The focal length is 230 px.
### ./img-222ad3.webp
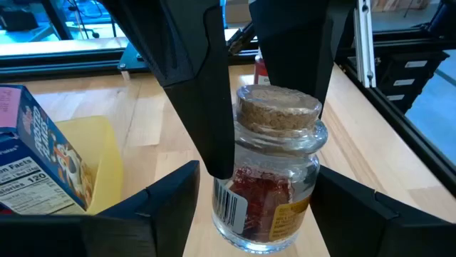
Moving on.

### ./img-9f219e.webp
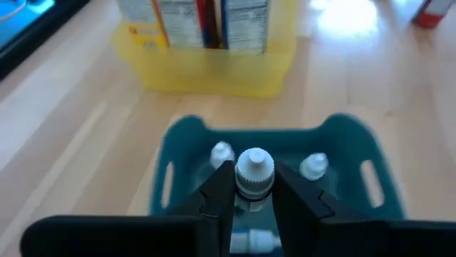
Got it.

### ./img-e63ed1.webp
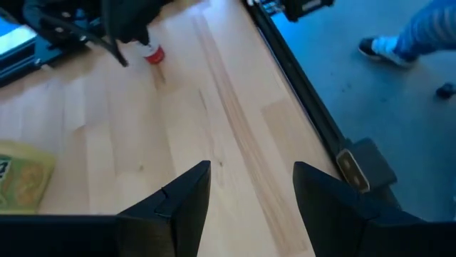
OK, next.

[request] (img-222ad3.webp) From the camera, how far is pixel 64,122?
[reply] About 244 mm.
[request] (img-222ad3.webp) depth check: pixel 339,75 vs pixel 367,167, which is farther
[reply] Pixel 339,75.
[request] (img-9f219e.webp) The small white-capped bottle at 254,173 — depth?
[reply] About 85 mm.
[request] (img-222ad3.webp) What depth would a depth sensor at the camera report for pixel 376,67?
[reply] About 502 mm.
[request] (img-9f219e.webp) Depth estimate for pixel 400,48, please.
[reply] About 310 mm.
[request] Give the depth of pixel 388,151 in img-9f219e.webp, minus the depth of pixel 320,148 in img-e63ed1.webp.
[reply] -59 mm.
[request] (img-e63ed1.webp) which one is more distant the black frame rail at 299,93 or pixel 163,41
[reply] Pixel 163,41.
